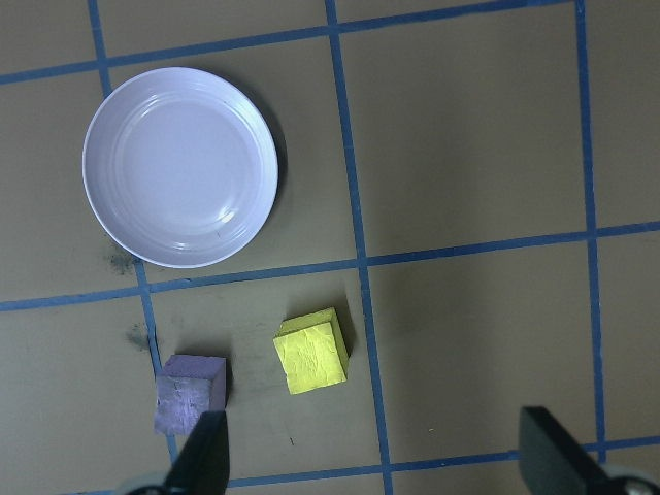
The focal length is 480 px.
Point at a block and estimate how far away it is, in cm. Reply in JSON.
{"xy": [307, 340], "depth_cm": 46.4}
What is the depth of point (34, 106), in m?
0.500
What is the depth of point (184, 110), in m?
0.491
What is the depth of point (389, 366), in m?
0.525
